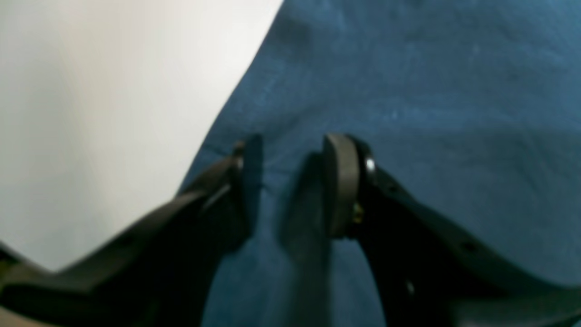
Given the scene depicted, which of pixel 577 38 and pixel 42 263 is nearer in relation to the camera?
pixel 42 263

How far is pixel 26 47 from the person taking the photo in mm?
91

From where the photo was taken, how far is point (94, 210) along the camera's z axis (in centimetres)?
9.4

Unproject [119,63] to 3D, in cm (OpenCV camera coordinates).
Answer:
(-6.9, -4.0, 9.6)

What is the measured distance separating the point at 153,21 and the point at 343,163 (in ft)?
0.309

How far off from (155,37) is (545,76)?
0.637ft

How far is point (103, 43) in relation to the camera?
0.096m

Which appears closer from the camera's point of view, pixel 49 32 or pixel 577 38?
pixel 49 32

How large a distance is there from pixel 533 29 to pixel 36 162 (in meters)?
0.241

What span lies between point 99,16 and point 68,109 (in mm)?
38

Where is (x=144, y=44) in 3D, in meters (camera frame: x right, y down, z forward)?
(-0.060, -0.049, 0.098)

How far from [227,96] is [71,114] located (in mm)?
59

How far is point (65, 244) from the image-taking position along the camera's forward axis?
0.302 feet

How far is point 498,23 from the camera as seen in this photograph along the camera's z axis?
5.15 inches

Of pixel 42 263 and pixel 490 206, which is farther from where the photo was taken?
pixel 490 206

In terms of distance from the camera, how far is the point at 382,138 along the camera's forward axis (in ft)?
0.410

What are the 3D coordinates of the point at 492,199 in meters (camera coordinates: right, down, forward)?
(0.103, 0.017, 0.128)

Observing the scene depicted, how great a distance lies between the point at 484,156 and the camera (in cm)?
12.7

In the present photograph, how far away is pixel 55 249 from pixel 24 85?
0.207ft

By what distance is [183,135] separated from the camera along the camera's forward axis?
0.099m

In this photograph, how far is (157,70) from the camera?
0.098 meters
